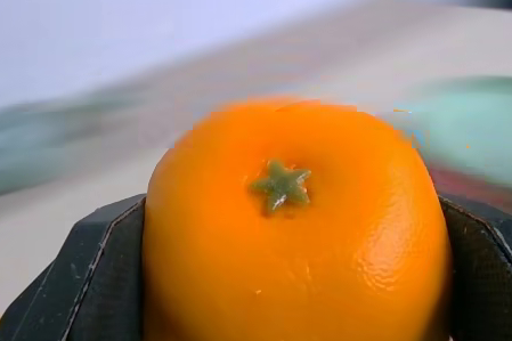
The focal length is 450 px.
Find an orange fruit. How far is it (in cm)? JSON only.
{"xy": [293, 270], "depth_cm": 7.2}
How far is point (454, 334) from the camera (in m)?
0.084
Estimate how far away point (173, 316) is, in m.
0.076
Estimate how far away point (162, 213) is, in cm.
8.3
